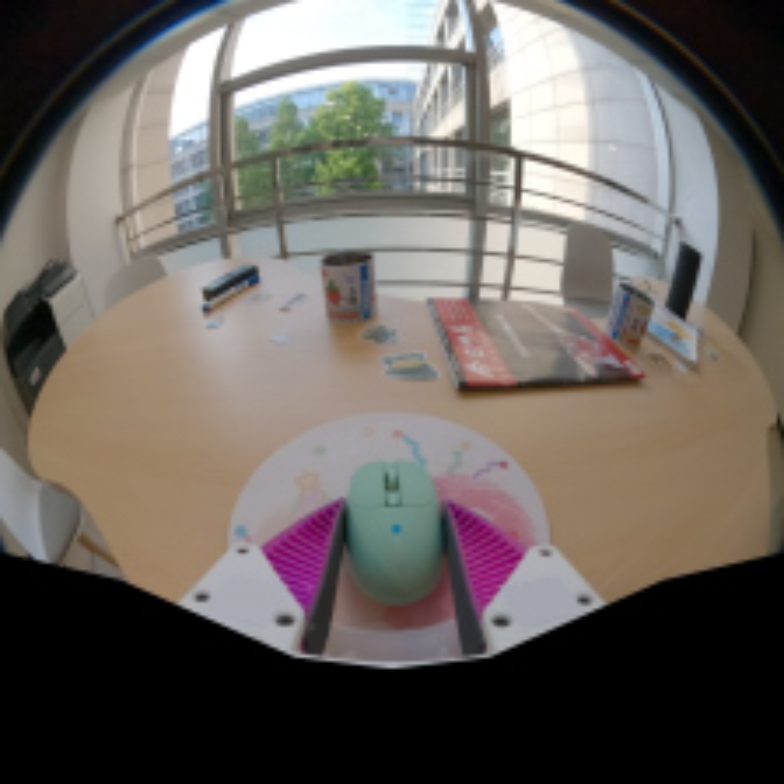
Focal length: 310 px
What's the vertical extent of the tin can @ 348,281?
8.3 cm.
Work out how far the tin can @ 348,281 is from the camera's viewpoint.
36.4 cm.
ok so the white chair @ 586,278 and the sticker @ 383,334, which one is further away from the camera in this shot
The white chair.
